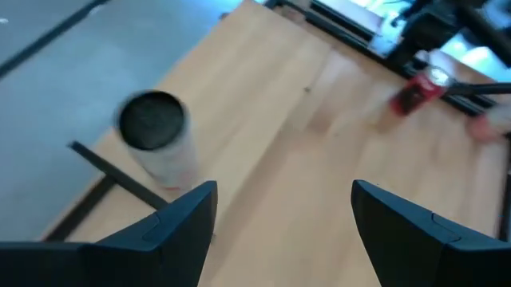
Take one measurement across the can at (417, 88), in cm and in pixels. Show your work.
Real span ~ 6.0 cm
Endpoints: (409, 80), (428, 100)
Apparent span = sqrt((428 - 409)**2 + (100 - 80)**2) = 28 px
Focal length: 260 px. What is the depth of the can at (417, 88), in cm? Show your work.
Depth = focal length * real span / apparent span = 260 * 6.0 / 28 = 55.7 cm
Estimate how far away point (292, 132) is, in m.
0.563
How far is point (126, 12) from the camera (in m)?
1.579
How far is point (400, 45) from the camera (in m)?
0.631
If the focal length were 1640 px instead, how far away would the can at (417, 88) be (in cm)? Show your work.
Depth = focal length * real span / apparent span = 1640 * 6.0 / 28 = 351.4 cm
